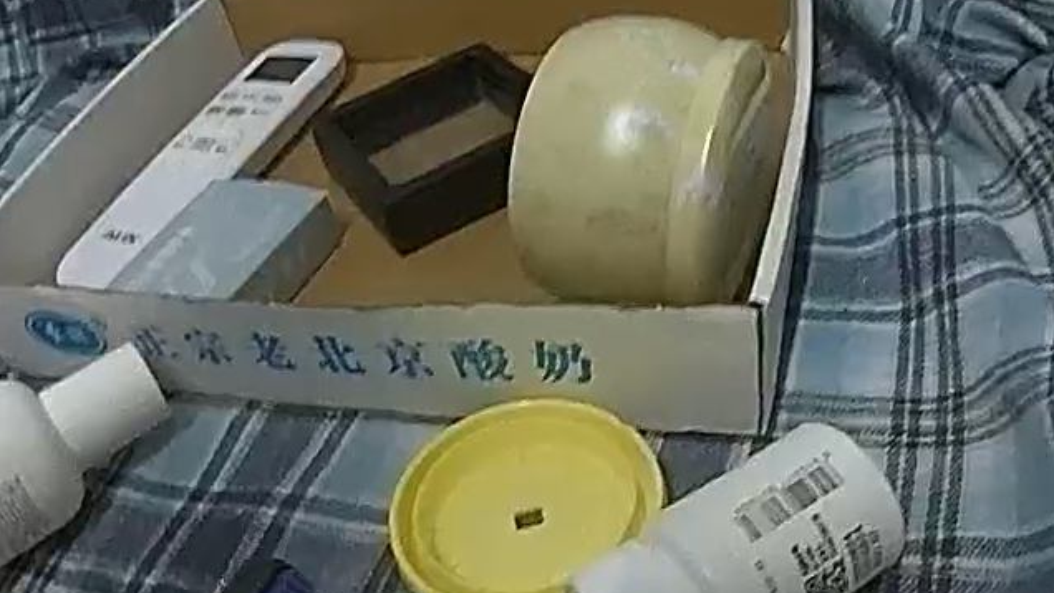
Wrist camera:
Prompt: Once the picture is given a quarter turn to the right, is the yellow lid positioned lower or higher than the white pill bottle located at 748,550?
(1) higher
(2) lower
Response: 1

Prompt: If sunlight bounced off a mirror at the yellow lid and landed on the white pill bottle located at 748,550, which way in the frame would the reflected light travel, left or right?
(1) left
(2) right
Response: 2

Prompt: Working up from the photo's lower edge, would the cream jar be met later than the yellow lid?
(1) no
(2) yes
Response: 2

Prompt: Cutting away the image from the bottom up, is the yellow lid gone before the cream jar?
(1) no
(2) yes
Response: 2

